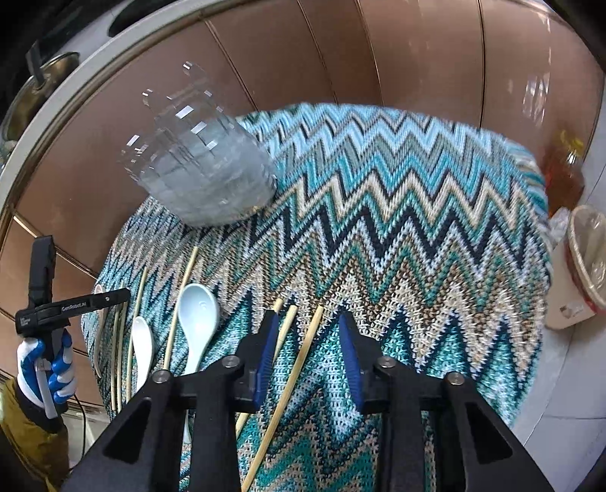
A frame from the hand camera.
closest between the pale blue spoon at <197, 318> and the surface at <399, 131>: The pale blue spoon at <197, 318>.
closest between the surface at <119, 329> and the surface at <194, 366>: The surface at <194, 366>.
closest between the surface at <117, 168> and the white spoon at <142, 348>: The white spoon at <142, 348>.
